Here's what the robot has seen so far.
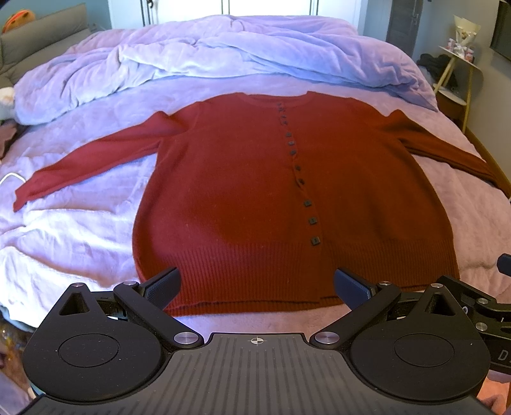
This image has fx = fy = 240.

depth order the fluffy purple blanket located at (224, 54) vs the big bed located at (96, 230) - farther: The fluffy purple blanket.
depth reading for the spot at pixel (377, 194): 0.326 m.
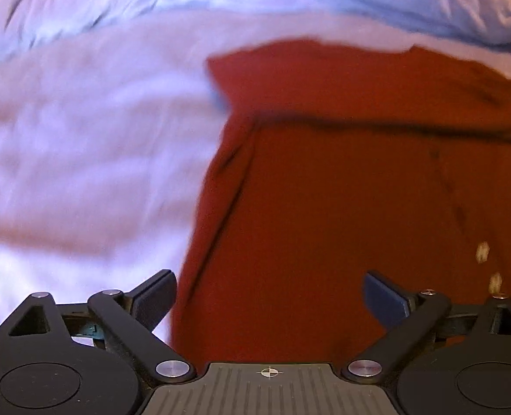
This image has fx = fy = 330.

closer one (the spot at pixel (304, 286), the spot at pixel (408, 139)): The spot at pixel (304, 286).
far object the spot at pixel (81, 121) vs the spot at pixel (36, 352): The spot at pixel (81, 121).
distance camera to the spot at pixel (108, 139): 0.315 m.
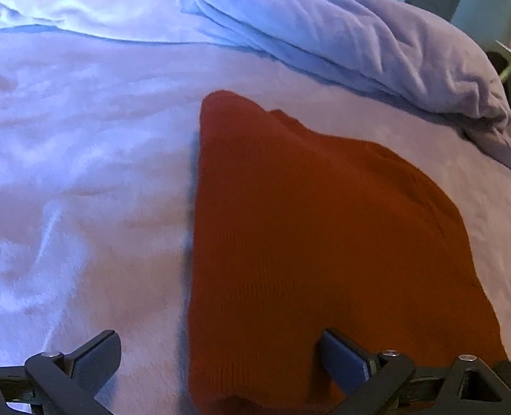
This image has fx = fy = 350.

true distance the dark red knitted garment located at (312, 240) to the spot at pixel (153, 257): 0.098 m.
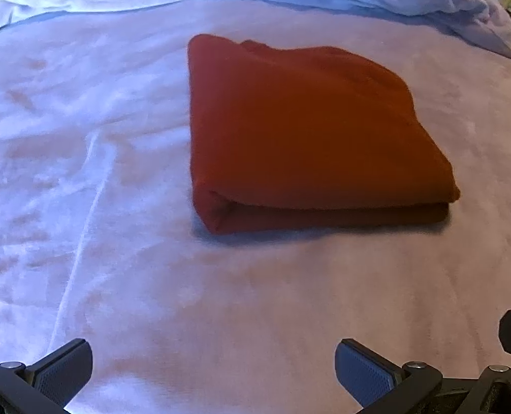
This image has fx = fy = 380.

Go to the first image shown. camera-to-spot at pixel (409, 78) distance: 0.552 m.
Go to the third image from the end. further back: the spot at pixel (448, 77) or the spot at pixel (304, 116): The spot at pixel (448, 77).
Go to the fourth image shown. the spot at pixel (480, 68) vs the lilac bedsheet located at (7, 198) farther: The spot at pixel (480, 68).
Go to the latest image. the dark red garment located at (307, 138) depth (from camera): 0.296 m.
